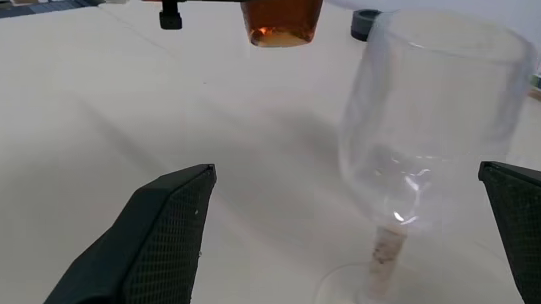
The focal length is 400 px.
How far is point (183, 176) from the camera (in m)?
0.087
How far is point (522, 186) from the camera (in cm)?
8.5
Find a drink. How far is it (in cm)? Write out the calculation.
Location: (279, 21)
Edges: (248, 32), (321, 6)
Span in the image = √((321 - 248)² + (32 - 6)²) = 77 px
True span ≈ 5.5 cm
Depth = focal length × true span / span in the image = 400 × 5.5 / 77 = 28.6 cm
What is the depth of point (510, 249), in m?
0.090
